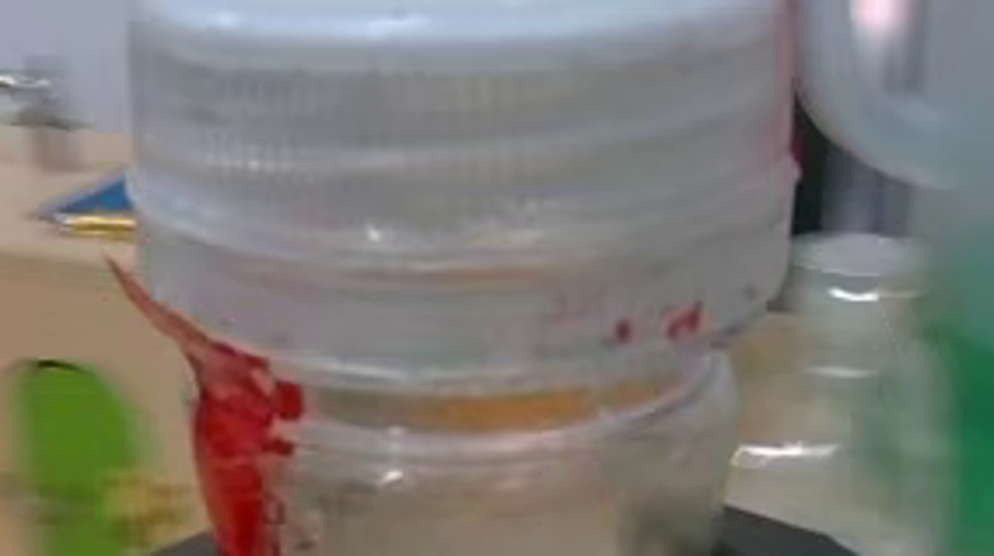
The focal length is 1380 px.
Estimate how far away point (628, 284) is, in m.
0.067
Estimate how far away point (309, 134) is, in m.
0.064
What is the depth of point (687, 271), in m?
0.068
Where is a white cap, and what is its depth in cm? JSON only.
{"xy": [446, 155], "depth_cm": 6.3}
